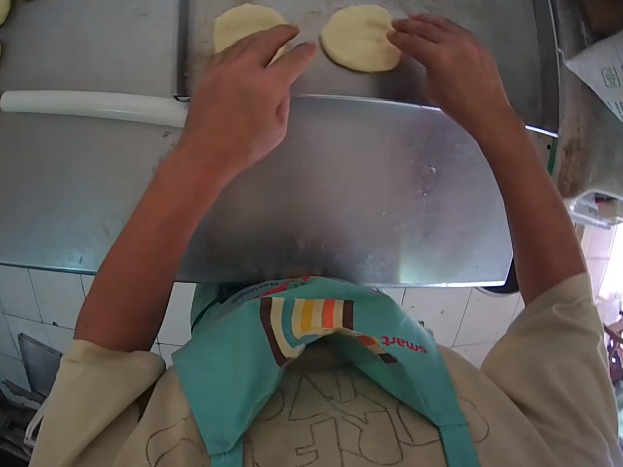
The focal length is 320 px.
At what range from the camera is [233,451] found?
0.528ft

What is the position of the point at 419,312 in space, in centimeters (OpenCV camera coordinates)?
(57.7, 41.4, 160.9)

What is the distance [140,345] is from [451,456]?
0.273 m

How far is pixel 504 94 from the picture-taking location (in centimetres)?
25.7

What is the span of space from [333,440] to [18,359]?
8.488ft

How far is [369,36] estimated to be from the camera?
32.2cm

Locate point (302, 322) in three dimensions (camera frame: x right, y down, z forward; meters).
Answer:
(-0.008, 0.087, 0.305)

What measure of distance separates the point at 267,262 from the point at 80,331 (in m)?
0.246

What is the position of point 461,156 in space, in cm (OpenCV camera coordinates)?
(20.0, -10.1, 38.5)

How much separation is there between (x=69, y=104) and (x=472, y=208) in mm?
550

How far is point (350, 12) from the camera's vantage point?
31.3 cm

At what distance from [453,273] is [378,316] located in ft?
0.653

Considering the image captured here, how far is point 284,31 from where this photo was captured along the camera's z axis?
0.825 ft

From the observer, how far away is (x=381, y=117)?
361mm

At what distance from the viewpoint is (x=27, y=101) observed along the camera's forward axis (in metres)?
0.280

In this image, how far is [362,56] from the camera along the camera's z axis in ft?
1.079

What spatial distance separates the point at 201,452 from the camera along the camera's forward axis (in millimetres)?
162

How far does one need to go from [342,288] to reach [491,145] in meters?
0.205
